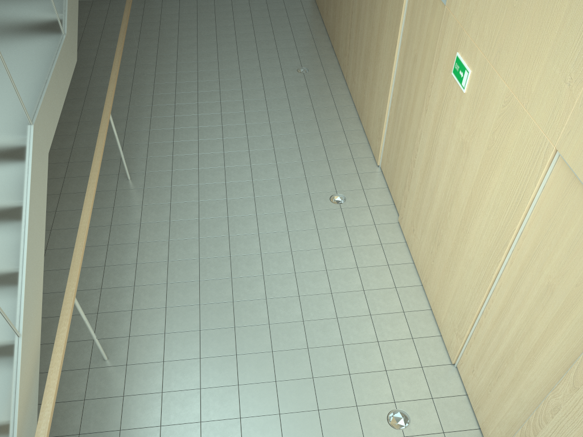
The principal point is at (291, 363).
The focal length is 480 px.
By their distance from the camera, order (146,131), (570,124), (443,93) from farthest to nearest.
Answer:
(146,131), (443,93), (570,124)

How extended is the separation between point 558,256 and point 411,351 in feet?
5.81

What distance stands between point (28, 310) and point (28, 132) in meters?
1.33

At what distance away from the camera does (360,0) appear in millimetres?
6046

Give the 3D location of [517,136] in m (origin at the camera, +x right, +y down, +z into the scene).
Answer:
(1.37, -1.37, 2.93)

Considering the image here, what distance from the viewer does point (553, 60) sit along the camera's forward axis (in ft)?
8.36

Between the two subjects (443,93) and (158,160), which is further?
(158,160)

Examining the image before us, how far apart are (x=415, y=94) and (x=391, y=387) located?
9.29 feet

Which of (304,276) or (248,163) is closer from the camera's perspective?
(304,276)

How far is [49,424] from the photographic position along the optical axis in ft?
9.78

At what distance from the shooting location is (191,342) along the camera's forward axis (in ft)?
14.5

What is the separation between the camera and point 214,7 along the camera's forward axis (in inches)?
350

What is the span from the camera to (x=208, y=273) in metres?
4.92

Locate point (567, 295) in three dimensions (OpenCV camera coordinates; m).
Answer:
(1.52, -0.38, 2.66)

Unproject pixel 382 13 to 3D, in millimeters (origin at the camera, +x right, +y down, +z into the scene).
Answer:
(987, -3799, 5258)

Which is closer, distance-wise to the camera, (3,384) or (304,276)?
(3,384)

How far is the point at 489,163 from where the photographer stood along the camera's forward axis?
3291 mm

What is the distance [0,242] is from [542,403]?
134 inches

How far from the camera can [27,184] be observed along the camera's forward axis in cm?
333

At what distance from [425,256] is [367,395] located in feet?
5.14

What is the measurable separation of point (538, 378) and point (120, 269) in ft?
13.0

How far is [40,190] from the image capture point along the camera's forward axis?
3.49 meters

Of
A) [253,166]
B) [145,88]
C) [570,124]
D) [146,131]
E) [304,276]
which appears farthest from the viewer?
[145,88]
